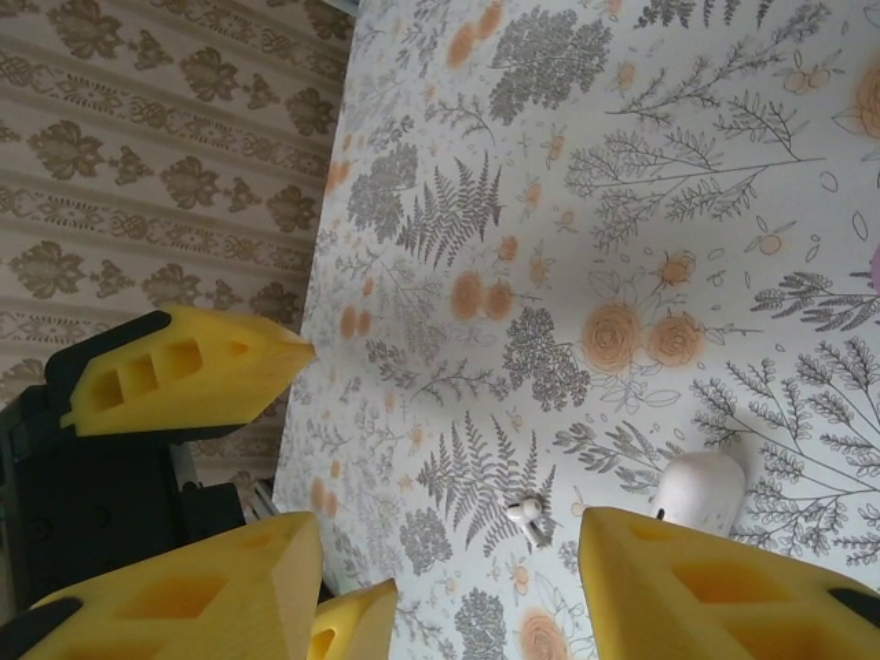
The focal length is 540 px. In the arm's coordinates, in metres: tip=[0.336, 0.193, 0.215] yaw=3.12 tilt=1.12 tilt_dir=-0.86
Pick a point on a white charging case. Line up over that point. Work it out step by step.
White charging case: at (701, 491)
Spot straight below the gripper: (869, 504)
Error right in the picture ≈ -0.050 m
Error up in the picture ≈ 0.006 m
Picture right, in the arm's axes = (cos(yaw), sin(yaw)) = (cos(3.12), sin(3.12)) = (-1.000, 0.022)
Picture up, in the arm's axes = (-sin(yaw), cos(yaw)) = (-0.022, -1.000)
Move = error right × picture right + error up × picture up = -0.050 × (-1.000, 0.022) + 0.006 × (-0.022, -1.000) = (0.050, -0.007) m
New position = tip + move = (0.336, 0.193) + (0.050, -0.007) = (0.386, 0.186) m
Distance to move = √(0.050² + (-0.007)²) = 0.050 m
Lined up already (within 0.02 m)? 0.050 ≥ 0.02, so no
